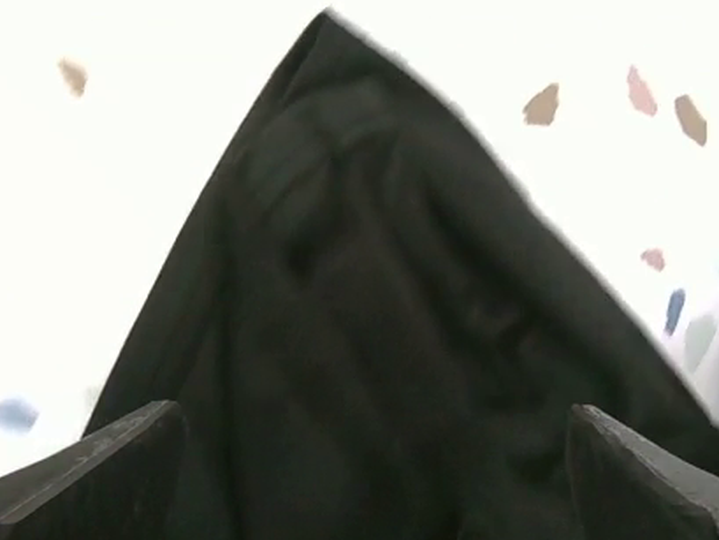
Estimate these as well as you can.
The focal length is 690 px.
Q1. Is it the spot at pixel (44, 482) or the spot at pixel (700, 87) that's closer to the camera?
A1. The spot at pixel (44, 482) is nearer.

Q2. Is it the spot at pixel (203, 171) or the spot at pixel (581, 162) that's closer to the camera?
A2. The spot at pixel (203, 171) is nearer.

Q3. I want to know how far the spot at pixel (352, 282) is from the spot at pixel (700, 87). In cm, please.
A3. Looks like 15.3 cm.

